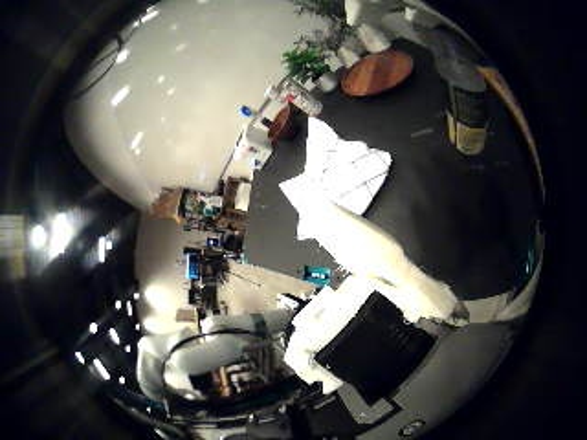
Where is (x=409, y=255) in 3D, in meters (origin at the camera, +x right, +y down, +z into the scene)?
(0.207, 0.069, 0.192)

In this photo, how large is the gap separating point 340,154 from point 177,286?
578.7 centimetres

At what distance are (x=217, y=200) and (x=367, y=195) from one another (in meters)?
1.47

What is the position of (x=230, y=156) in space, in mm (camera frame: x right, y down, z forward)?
(-596, -582, 1217)

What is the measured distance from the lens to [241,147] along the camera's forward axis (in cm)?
67.8

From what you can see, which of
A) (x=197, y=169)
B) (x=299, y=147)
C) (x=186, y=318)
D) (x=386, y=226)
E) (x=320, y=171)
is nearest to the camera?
(x=386, y=226)

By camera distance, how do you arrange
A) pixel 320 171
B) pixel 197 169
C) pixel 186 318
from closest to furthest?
pixel 320 171 → pixel 197 169 → pixel 186 318

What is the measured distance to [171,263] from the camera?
145.18 inches

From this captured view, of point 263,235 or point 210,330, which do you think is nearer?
point 210,330

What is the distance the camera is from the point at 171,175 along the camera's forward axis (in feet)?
4.74

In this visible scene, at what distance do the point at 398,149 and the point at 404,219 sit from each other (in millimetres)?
152

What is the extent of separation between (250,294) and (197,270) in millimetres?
2556

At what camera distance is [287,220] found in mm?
509

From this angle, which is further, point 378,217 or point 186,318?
point 186,318

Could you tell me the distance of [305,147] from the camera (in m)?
0.51

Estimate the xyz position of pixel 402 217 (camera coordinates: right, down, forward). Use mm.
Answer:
(206, 1, 216)

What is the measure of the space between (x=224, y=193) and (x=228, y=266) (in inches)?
119.09

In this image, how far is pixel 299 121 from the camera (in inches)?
23.08

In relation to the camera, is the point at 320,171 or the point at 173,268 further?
the point at 173,268

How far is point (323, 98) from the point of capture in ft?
1.55

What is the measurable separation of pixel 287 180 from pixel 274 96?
0.41 m

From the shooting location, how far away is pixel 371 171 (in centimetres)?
23.9

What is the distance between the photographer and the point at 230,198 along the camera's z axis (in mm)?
1446
